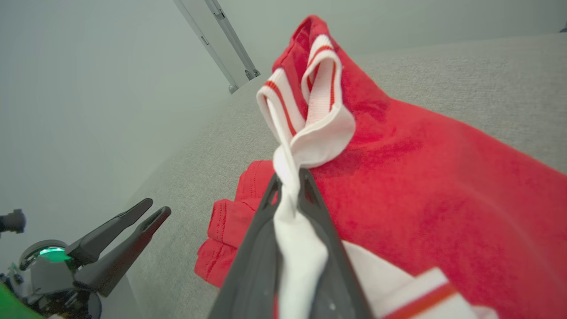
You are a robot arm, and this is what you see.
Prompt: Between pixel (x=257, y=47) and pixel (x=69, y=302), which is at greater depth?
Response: pixel (x=257, y=47)

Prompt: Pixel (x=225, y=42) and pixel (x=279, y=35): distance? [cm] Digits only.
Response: 29.7

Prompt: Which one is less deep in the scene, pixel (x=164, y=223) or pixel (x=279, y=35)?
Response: pixel (x=164, y=223)

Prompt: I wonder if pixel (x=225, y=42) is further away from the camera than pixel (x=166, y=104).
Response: yes

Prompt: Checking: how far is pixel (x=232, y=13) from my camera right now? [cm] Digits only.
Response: 86.6

